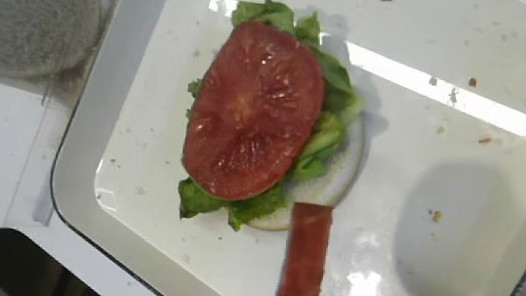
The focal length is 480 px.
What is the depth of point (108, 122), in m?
0.300
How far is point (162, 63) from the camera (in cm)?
29.0
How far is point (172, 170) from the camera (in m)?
0.286
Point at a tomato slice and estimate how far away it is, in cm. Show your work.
Pixel: (257, 106)
Endpoints: (212, 194), (291, 36)
Size in the image = √((291 − 212)² + (194 − 36)²) = 177 px
Physical size ≈ 8.1 cm
Distance = focal length × physical size / size in the image = 480 × 8.1 / 177 = 22.0 cm
